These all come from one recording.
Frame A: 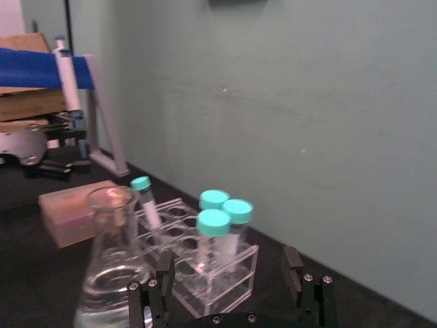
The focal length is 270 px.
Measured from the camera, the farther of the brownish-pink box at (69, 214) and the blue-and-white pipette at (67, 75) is the blue-and-white pipette.
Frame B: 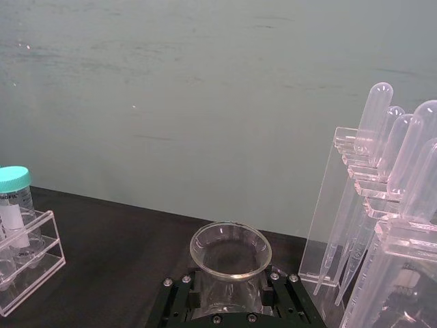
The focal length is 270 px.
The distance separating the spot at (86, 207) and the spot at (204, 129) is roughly 40 cm.
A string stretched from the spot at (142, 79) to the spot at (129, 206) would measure 42 cm.
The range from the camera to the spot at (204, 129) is 74 cm.
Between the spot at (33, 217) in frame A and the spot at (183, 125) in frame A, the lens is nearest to the spot at (33, 217) in frame A.
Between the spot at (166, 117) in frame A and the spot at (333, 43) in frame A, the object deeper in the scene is the spot at (166, 117) in frame A.
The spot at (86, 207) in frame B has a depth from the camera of 42 cm.
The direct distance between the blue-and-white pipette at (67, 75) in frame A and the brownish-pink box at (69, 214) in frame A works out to 29 cm.
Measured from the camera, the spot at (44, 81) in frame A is 52 cm away.
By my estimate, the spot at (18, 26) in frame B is 73 cm from the camera.
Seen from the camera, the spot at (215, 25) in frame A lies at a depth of 89 cm.
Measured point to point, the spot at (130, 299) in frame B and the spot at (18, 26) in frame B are 83 cm apart.
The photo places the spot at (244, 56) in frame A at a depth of 84 cm.
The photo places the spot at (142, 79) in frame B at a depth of 72 cm.
